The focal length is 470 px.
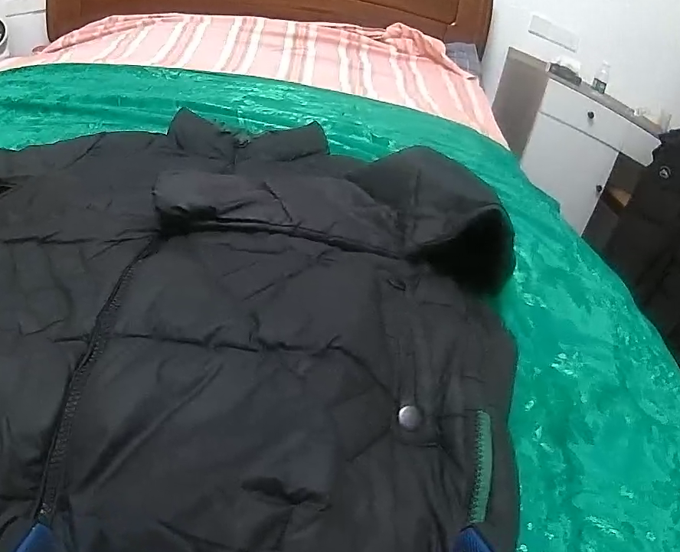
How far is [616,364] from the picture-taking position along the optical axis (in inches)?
15.89

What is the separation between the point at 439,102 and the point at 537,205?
3.037 ft

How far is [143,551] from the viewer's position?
0.145 meters

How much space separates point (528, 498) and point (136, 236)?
31.1 cm

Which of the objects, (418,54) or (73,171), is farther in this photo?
(418,54)

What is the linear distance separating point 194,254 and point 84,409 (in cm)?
12.6

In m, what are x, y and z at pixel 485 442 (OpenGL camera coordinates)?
(0.079, -0.082, -0.226)

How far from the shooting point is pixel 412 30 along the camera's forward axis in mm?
1739

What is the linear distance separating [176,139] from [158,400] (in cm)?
44.1

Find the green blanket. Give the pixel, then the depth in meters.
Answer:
(620,474), 0.289 meters

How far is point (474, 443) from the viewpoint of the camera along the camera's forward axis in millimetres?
224

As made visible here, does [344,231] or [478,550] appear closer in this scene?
[478,550]

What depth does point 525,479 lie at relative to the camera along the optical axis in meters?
0.269

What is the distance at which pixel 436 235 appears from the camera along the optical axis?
36.2cm

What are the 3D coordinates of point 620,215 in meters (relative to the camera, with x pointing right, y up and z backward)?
(1.163, 0.317, -1.677)

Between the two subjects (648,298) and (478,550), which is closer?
(478,550)

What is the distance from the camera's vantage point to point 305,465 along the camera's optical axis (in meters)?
0.169

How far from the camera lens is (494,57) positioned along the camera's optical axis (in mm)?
1936
